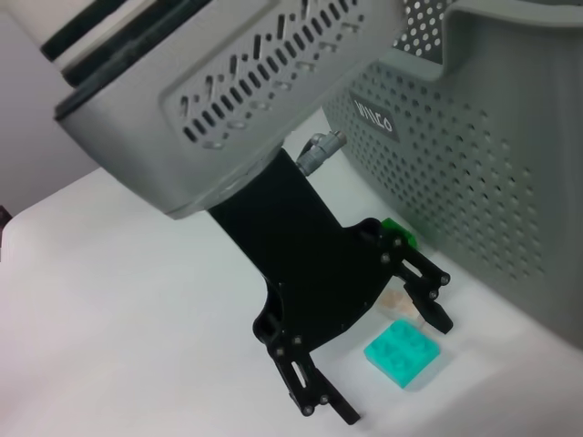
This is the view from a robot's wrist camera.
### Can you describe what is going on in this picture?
A robot gripper with black fingers and a light grey body reaches over a white surface. Below and beside it are a few small blocks in turquoise, green and a pale colour. A grey bin with rows of small holes stands on the right.

### What's the camera's distance to the surface at [1, 419]?
41.7 cm.

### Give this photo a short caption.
Robot gripper above small blocks beside a bin

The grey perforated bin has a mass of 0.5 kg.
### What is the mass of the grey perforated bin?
0.5 kg

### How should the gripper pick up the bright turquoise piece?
Open the fingers around its opposite sides and close them gently before lifting.

### What distance separates the surface at [206, 271] from the camera?
45.8 cm.

### the depth at the storage bin at [473, 173]?
26.3 cm.

